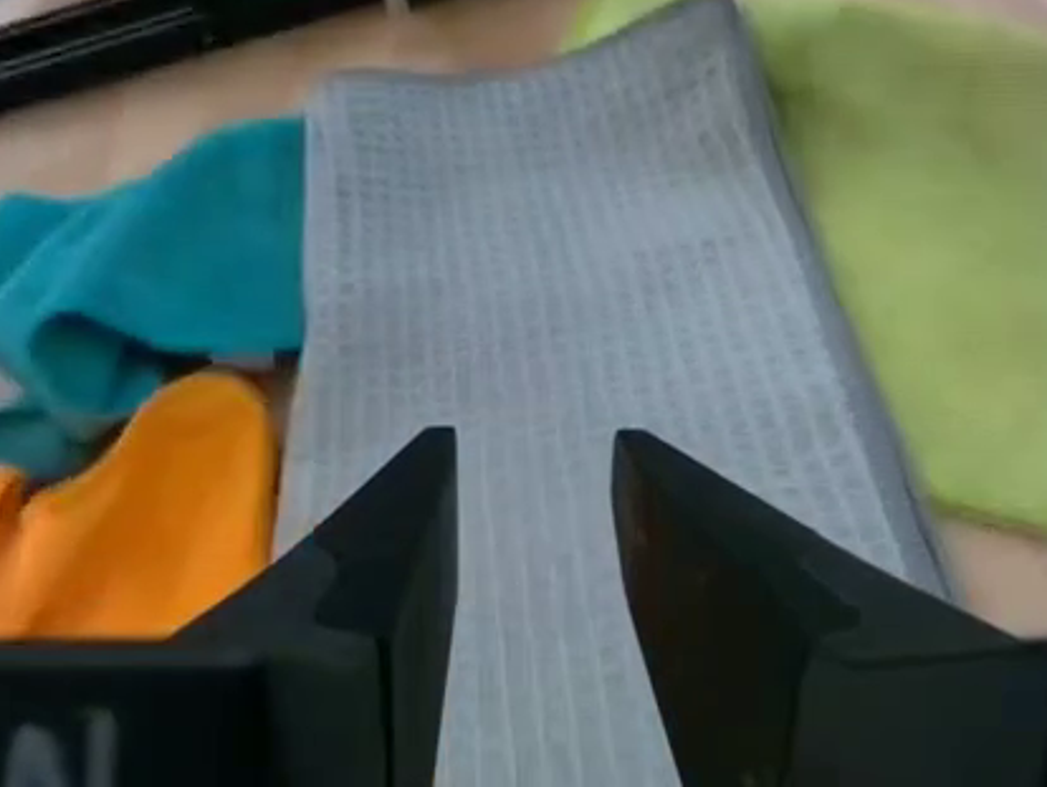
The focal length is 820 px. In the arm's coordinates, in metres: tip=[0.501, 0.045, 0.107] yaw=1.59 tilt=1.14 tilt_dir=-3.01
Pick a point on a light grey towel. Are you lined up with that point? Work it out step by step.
Light grey towel: at (567, 289)
Spot straight below the gripper: (644, 736)
Offset right in the picture ≈ -0.006 m
Offset up in the picture ≈ 0.142 m
Picture right, in the arm's axes = (cos(yaw), sin(yaw)) = (cos(1.59), sin(1.59)) = (-0.019, 1.000)
Picture up, in the arm's axes = (-sin(yaw), cos(yaw)) = (-1.000, -0.019)
Move = offset right × picture right + offset up × picture up = -0.006 × (-0.019, 1.000) + 0.142 × (-1.000, -0.019) = (-0.142, -0.009) m
Goal = tip + move = (0.501, 0.045) + (-0.142, -0.009) = (0.359, 0.036) m
Length of the move = √((-0.142)² + (-0.009)²) = 0.142 m
Lined up (within 0.02 m)? 0.142 ≥ 0.02, so no
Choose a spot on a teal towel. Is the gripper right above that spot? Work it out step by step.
Teal towel: at (125, 282)
Spot straight below the gripper: (644, 736)
Offset right in the picture ≈ -0.142 m
Offset up in the picture ≈ 0.132 m
Picture right, in the arm's axes = (cos(yaw), sin(yaw)) = (cos(1.59), sin(1.59)) = (-0.019, 1.000)
Picture up, in the arm's axes = (-sin(yaw), cos(yaw)) = (-1.000, -0.019)
Move = offset right × picture right + offset up × picture up = -0.142 × (-0.019, 1.000) + 0.132 × (-1.000, -0.019) = (-0.129, -0.145) m
Goal = tip + move = (0.501, 0.045) + (-0.129, -0.145) = (0.372, -0.100) m
Length of the move = √((-0.129)² + (-0.145)²) = 0.194 m
Lined up (within 0.02 m)? 0.194 ≥ 0.02, so no
